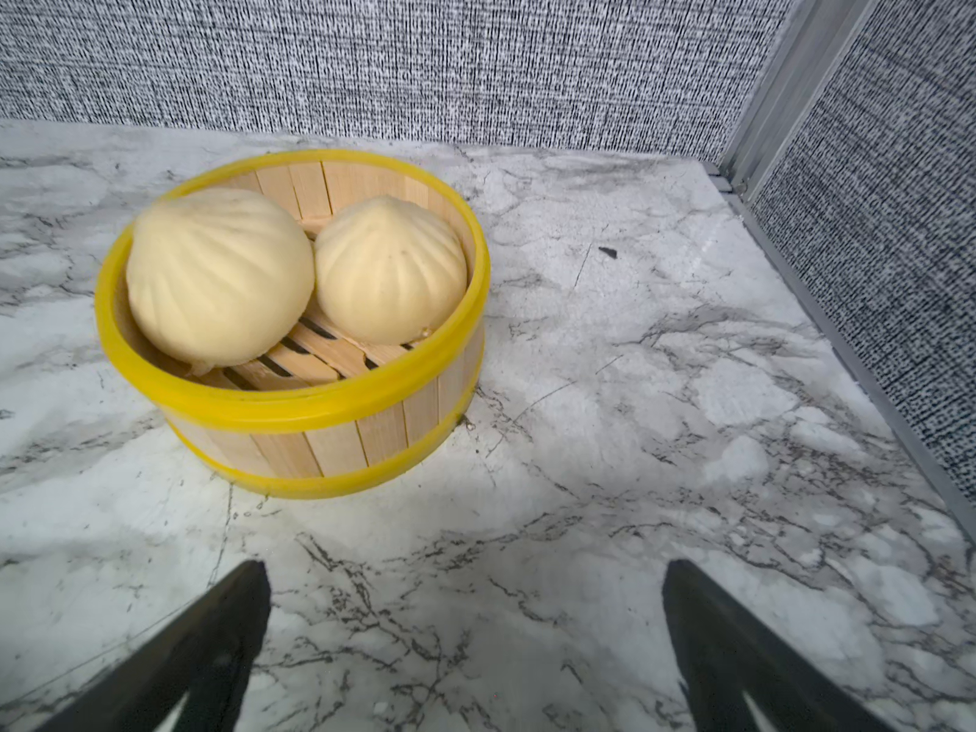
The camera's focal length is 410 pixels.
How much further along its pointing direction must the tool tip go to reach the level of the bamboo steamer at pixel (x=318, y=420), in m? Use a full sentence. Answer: Moving straight along its axis, the tool tip reaches the level of the bamboo steamer at pixel (x=318, y=420) after 0.05 m.
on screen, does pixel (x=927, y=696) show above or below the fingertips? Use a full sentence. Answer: Pixel (x=927, y=696) appears below the fingertips in the shot.
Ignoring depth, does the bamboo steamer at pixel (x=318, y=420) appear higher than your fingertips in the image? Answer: Yes.
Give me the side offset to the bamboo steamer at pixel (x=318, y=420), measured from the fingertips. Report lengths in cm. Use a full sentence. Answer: The horizontal offset in the image from the tool tip to the bamboo steamer at pixel (x=318, y=420) is 5 cm left.
